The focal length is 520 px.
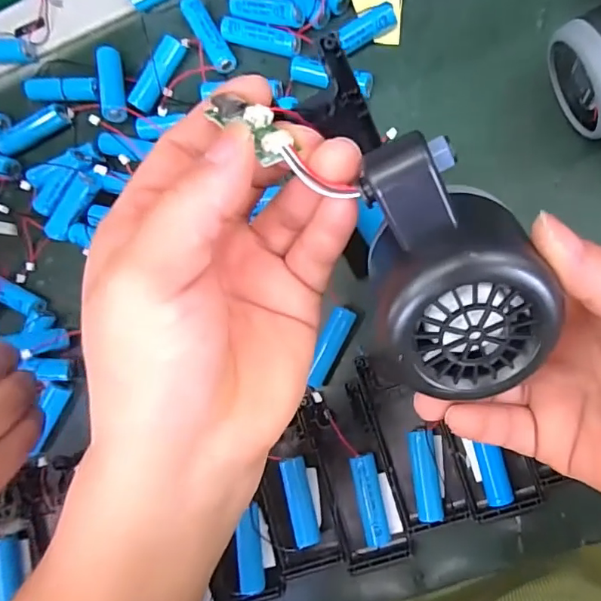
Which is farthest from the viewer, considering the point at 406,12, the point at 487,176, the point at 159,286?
the point at 406,12

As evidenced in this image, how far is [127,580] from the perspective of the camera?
18.0 cm

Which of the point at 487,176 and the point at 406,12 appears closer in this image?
the point at 487,176

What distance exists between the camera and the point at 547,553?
0.263m

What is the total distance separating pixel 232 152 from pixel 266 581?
0.839 feet

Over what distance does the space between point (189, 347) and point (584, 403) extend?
0.141m

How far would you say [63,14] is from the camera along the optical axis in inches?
15.52

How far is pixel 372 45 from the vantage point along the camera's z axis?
32.1 cm

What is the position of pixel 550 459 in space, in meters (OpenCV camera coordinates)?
(0.095, 0.061, 0.179)

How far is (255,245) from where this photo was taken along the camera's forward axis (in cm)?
18.6

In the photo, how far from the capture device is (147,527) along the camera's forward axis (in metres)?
0.172

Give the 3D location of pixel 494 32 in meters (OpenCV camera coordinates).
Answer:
(0.116, -0.158, 0.293)

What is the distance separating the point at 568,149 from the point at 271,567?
0.299 m

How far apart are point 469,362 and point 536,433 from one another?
0.180ft

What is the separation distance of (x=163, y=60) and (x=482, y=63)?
19.9cm

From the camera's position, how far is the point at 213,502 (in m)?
0.177

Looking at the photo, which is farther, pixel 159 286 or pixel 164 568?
pixel 164 568

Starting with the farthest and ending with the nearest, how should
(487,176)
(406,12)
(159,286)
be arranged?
(406,12), (487,176), (159,286)

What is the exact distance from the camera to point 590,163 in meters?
0.269

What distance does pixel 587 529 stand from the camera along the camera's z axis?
25.3cm

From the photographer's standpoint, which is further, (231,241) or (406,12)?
(406,12)

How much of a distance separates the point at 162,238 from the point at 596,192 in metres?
0.240

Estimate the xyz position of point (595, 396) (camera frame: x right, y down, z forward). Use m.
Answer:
(0.111, 0.036, 0.175)
